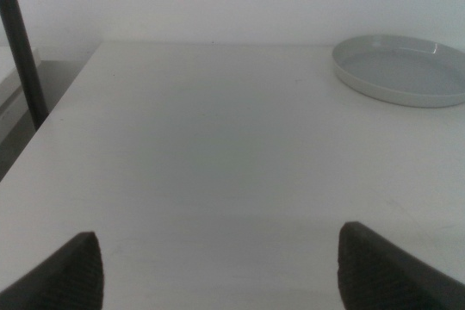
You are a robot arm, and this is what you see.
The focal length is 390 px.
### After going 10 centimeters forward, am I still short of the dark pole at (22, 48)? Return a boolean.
true

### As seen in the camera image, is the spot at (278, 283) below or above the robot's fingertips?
below

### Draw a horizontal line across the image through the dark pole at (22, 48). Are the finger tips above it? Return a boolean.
false

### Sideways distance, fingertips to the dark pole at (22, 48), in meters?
0.189 to the left

